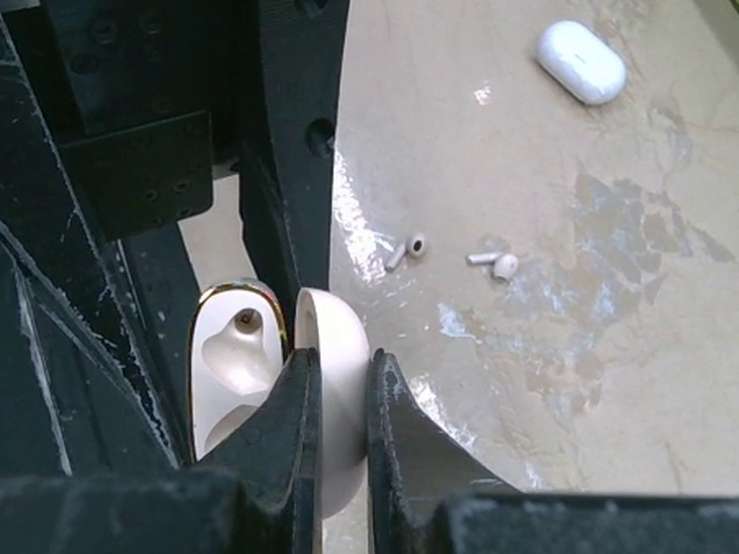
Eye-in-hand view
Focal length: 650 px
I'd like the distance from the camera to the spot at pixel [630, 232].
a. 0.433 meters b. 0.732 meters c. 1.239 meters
a
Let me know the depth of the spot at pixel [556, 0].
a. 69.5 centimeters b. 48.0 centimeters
b
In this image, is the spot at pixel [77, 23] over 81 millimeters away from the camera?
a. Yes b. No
a
